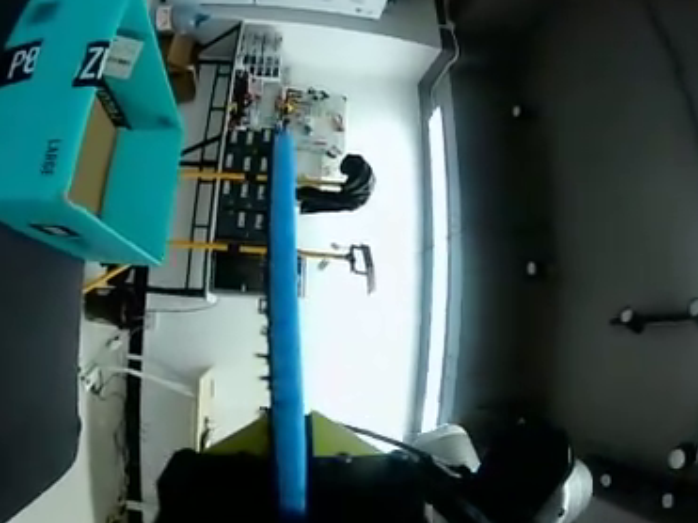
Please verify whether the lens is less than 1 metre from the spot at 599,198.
No.

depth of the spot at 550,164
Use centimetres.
Close to 301.7 centimetres.

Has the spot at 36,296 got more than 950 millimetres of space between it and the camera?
No.

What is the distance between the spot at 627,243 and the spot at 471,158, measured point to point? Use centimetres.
About 167.1 centimetres.

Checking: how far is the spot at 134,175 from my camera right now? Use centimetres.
Close to 66.6 centimetres.

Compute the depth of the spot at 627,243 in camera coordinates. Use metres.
Somewhere near 2.220 metres.

